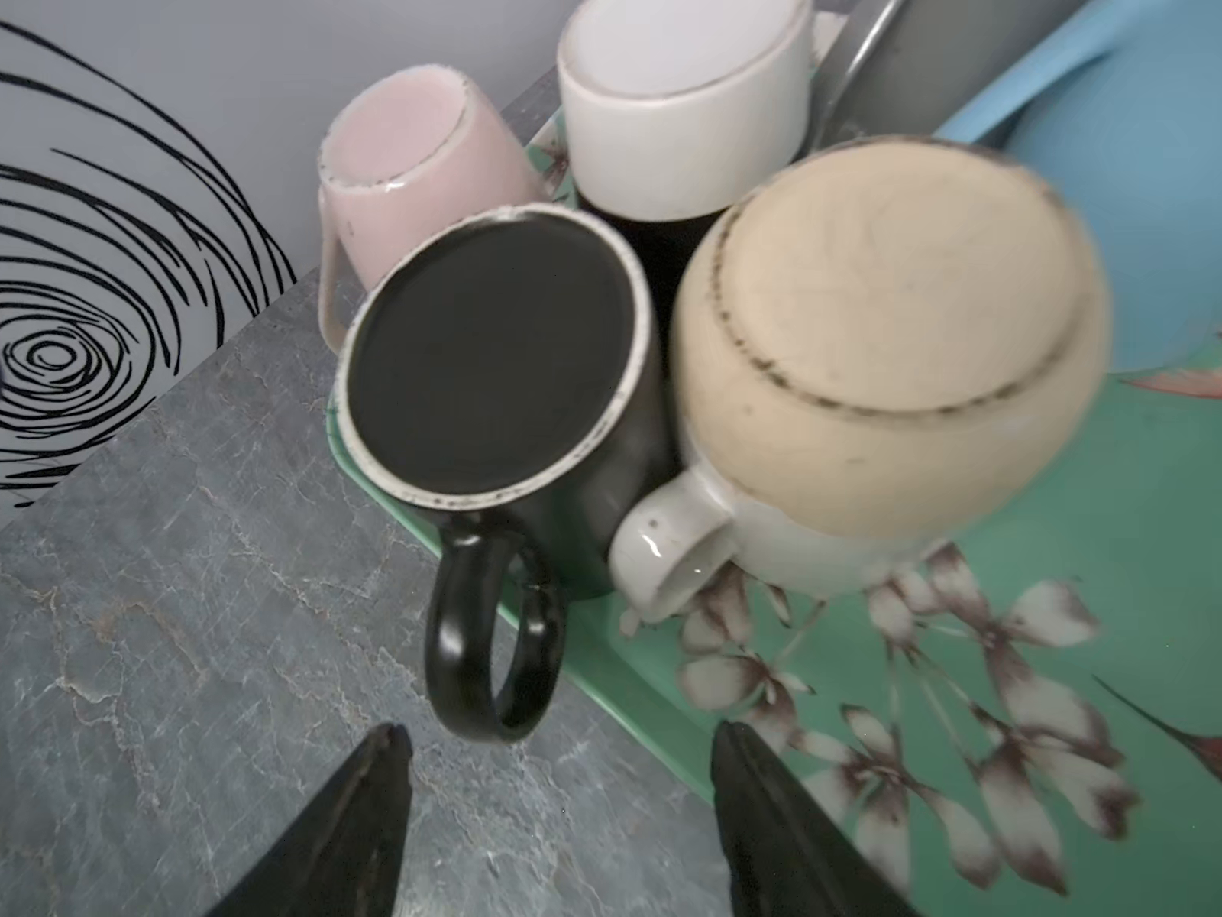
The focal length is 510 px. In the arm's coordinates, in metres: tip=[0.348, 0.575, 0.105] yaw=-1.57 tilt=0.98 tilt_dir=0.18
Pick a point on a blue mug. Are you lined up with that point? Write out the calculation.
Blue mug: at (1165, 90)
Spot straight below the gripper: (621, 746)
Gap right in the picture ≈ 0.149 m
Gap up in the picture ≈ 0.127 m
Picture right, in the arm's axes = (cos(yaw), sin(yaw)) = (cos(-1.57), sin(-1.57)) = (0.001, -1.000)
Picture up, in the arm's axes = (-sin(yaw), cos(yaw)) = (1.000, 0.001)
Move = gap right × picture right + gap up × picture up = 0.149 × (0.001, -1.000) + 0.127 × (1.000, 0.001) = (0.127, -0.149) m
New position = tip + move = (0.348, 0.575) + (0.127, -0.149) = (0.475, 0.426) m
Length of the move = √(0.127² + (-0.149)²) = 0.196 m
Lined up (within 0.02 m)? 0.196 ≥ 0.02, so no
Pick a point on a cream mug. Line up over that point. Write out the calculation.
Cream mug: at (890, 345)
Spot straight below the gripper: (621, 746)
Gap right in the picture ≈ 0.069 m
Gap up in the picture ≈ 0.063 m
Picture right, in the arm's axes = (cos(yaw), sin(yaw)) = (cos(-1.57), sin(-1.57)) = (0.001, -1.000)
Picture up, in the arm's axes = (-sin(yaw), cos(yaw)) = (1.000, 0.001)
Move = gap right × picture right + gap up × picture up = 0.069 × (0.001, -1.000) + 0.063 × (1.000, 0.001) = (0.063, -0.069) m
New position = tip + move = (0.348, 0.575) + (0.063, -0.069) = (0.411, 0.506) m
Length of the move = √(0.063² + (-0.069)²) = 0.093 m
Lined up to begin with (within 0.02 m)? 0.093 ≥ 0.02, so no
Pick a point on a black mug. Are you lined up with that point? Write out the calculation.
Black mug: at (502, 418)
Spot straight below the gripper: (621, 746)
Gap right in the picture ≈ -0.008 m
Gap up in the picture ≈ 0.060 m
Picture right, in the arm's axes = (cos(yaw), sin(yaw)) = (cos(-1.57), sin(-1.57)) = (0.001, -1.000)
Picture up, in the arm's axes = (-sin(yaw), cos(yaw)) = (1.000, 0.001)
Move = gap right × picture right + gap up × picture up = -0.008 × (0.001, -1.000) + 0.060 × (1.000, 0.001) = (0.060, 0.008) m
New position = tip + move = (0.348, 0.575) + (0.060, 0.008) = (0.408, 0.583) m
Length of the move = √(0.060² + 0.008²) = 0.061 m
Lined up (within 0.02 m)? 0.061 ≥ 0.02, so no
